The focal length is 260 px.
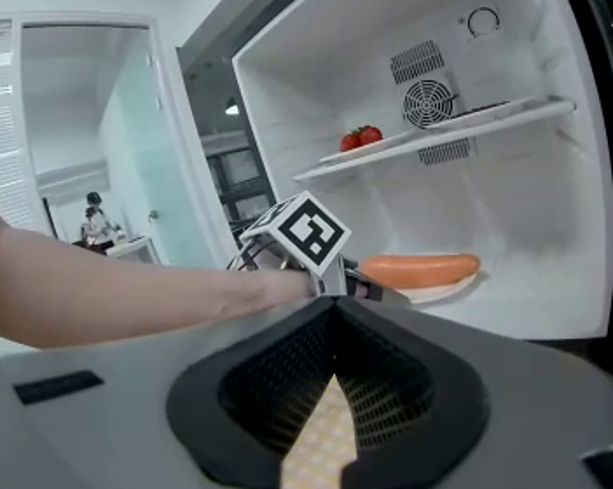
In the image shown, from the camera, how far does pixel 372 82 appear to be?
1.160 ft

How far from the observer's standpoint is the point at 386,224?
481 mm

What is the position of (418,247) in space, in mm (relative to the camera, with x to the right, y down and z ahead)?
(201, 10, 459)

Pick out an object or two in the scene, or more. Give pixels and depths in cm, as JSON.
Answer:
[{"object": "plate", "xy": [451, 289], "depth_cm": 31.6}]

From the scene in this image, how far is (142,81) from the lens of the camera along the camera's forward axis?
1.510m

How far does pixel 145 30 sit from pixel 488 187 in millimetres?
2170

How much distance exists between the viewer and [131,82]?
1.592 meters

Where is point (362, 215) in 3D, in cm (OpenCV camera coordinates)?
(9.8, -4.9, 45.6)

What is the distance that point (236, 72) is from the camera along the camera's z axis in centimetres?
29.2

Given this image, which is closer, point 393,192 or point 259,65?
point 259,65

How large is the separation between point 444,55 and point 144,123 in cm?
209.0

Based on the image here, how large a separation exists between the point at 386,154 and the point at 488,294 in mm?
209

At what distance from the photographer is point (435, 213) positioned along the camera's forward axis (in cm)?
40.7

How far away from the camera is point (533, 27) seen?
0.452 feet

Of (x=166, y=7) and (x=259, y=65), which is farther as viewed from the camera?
(x=166, y=7)

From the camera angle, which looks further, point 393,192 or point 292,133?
point 393,192

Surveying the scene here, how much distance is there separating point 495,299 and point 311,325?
0.274 metres

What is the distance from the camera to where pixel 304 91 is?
36.1 centimetres
